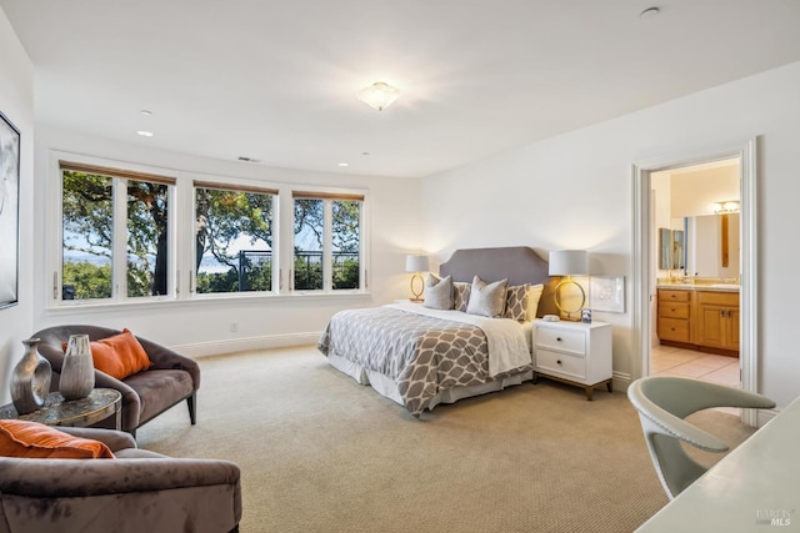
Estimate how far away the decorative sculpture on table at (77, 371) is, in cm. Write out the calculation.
Endpoints: (77, 334), (76, 400)
Physical size ≈ 33.7 cm
Size in the image = √((77 − 76)² + (400 − 334)²) = 66 px
Focal length ≈ 390 px
Depth = focal length × physical size / size in the image = 390 × 33.7 / 66 = 199.1 cm
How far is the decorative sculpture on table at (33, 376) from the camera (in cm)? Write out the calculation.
Endpoints: (36, 337), (22, 415)
Physical size ≈ 37.7 cm
Size in the image = √((36 − 22)² + (415 − 337)²) = 79 px
Depth = focal length × physical size / size in the image = 390 × 37.7 / 79 = 186.1 cm
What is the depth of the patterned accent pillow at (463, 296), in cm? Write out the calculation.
Endpoints: (462, 281), (460, 311)
Physical size ≈ 37.0 cm
Size in the image = √((462 − 460)² + (311 − 281)²) = 30 px
Depth = focal length × physical size / size in the image = 390 × 37.0 / 30 = 481.0 cm
